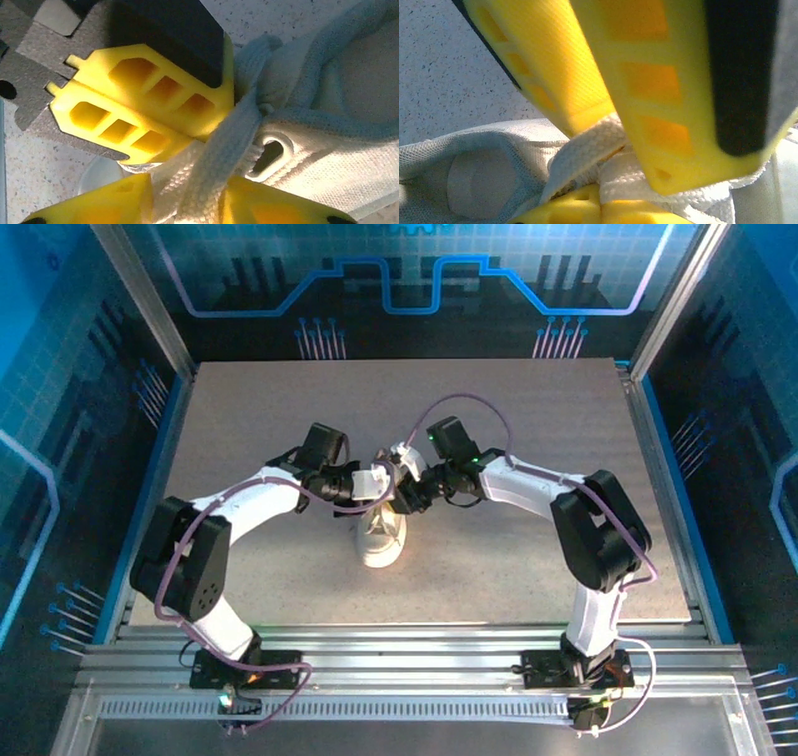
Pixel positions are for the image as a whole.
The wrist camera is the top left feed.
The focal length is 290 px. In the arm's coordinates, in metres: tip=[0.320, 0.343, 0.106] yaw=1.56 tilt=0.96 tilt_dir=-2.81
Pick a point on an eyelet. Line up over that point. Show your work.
Eyelet: at (270, 155)
Going straight down, the gripper lands at: (183, 187)
Offset right in the image ≈ 0.027 m
Offset up in the image ≈ 0.011 m
Image right, in the arm's axes = (cos(yaw), sin(yaw)) = (cos(1.56), sin(1.56)) = (0.011, 1.000)
Image up, in the arm's axes = (-sin(yaw), cos(yaw)) = (-1.000, 0.011)
Move = offset right × image right + offset up × image up = 0.027 × (0.011, 1.000) + 0.011 × (-1.000, 0.011) = (-0.011, 0.027) m
Target = tip + move = (0.320, 0.343) + (-0.011, 0.027) = (0.309, 0.370) m
Length of the move = √((-0.011)² + 0.027²) = 0.029 m
Lined up to begin with (within 0.02 m)? 0.029 ≥ 0.02, so no
